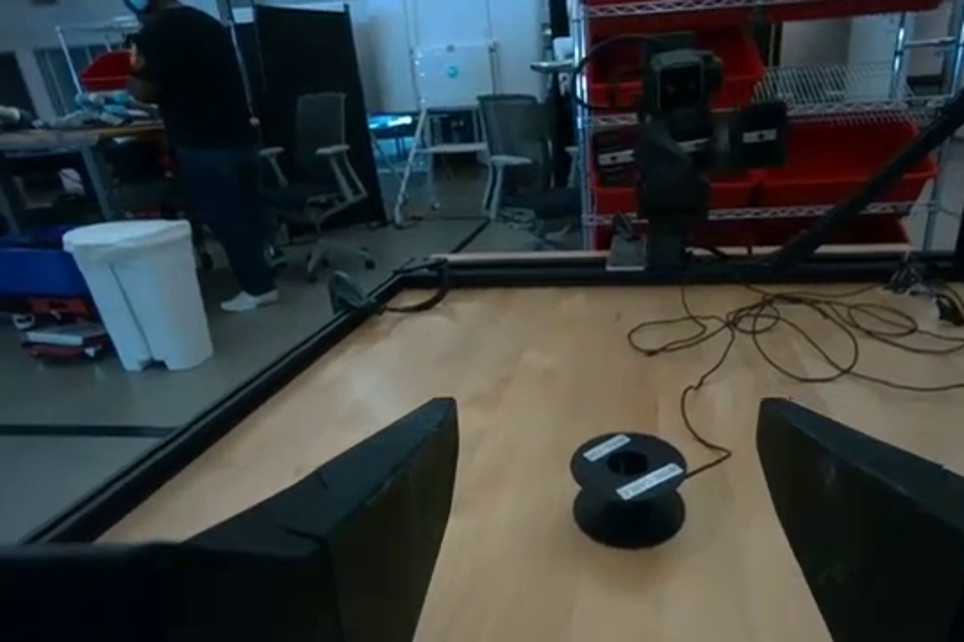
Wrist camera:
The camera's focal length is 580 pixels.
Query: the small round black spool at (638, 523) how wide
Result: 54 millimeters.
